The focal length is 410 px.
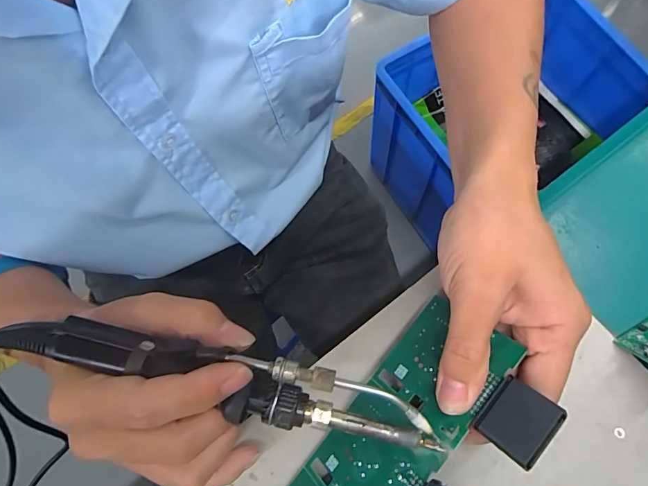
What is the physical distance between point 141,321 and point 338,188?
0.31 meters

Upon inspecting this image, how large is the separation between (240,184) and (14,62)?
0.18 metres

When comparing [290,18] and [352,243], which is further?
[352,243]

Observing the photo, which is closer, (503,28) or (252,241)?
(503,28)

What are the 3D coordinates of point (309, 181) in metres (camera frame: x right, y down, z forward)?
(-0.015, -0.064, 0.442)

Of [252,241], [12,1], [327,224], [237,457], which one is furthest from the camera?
[327,224]

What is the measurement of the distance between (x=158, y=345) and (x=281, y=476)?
10.8 centimetres

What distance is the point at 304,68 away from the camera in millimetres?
311

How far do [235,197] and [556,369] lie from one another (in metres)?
0.28

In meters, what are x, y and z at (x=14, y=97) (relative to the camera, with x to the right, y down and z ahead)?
(-0.162, -0.076, 0.227)

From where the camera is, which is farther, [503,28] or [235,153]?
[235,153]

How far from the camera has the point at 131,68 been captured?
9.74 inches

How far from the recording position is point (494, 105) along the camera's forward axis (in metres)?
0.24

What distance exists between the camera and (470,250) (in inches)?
7.84

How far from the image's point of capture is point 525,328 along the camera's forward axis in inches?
7.72

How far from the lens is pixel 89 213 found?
308 mm

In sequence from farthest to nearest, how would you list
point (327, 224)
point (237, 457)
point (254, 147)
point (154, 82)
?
point (327, 224)
point (254, 147)
point (154, 82)
point (237, 457)

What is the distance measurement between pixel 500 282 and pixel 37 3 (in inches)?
9.50

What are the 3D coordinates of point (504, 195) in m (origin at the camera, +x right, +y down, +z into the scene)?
(0.092, -0.024, 0.209)

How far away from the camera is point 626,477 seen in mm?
223

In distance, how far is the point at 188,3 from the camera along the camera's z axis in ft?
0.78

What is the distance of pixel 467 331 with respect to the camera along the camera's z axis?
0.629 feet

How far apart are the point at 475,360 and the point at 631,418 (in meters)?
0.13
